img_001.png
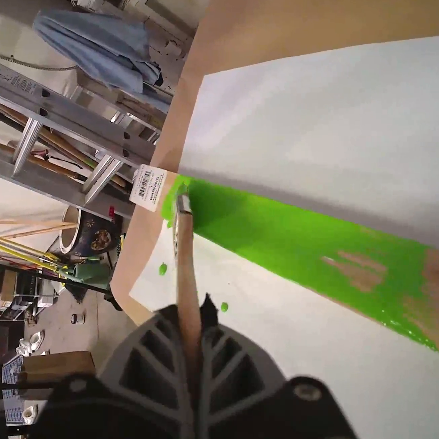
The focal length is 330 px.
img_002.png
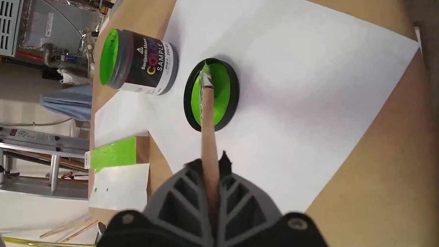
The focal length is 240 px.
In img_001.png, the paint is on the right.
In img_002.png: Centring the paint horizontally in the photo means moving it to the right.
